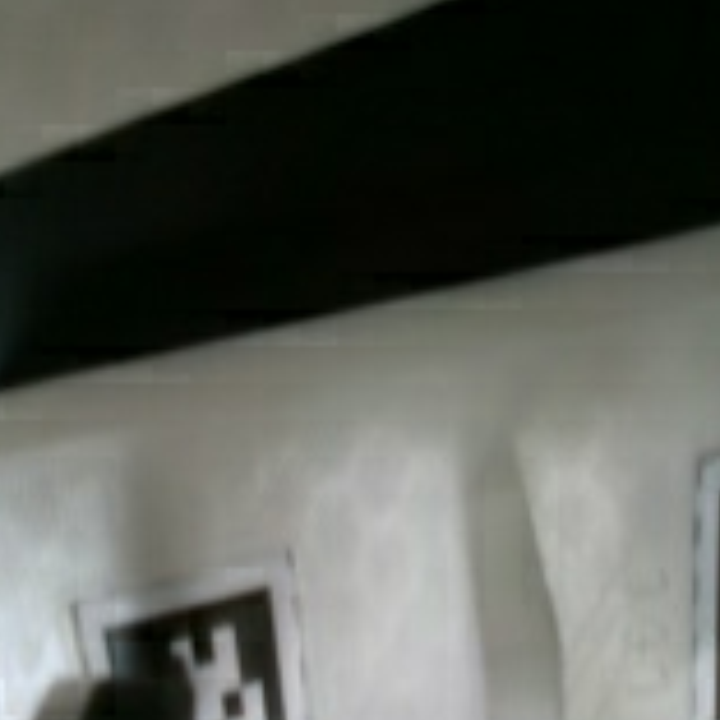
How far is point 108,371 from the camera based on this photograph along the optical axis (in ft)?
0.308

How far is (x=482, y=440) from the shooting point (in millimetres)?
85

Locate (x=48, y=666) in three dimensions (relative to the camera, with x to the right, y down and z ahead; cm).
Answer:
(-3.7, 2.1, 9.2)

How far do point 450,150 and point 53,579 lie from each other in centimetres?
5.5

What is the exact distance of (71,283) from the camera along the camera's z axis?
0.095 metres

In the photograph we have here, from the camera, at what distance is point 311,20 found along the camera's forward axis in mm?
76

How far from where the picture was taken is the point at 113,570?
0.292 feet

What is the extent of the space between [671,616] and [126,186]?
7.4 centimetres

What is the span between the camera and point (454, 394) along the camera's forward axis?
0.277ft

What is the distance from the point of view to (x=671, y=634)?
9.1 centimetres

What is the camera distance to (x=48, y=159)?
0.300ft

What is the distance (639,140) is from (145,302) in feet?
0.209

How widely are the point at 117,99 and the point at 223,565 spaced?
0.106 feet

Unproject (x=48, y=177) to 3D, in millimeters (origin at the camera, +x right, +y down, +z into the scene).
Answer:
(-38, -12, 92)

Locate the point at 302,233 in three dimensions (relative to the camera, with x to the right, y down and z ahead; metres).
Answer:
(-0.007, -0.009, 0.093)

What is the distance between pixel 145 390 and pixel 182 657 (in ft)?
0.062

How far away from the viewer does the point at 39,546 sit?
89 millimetres
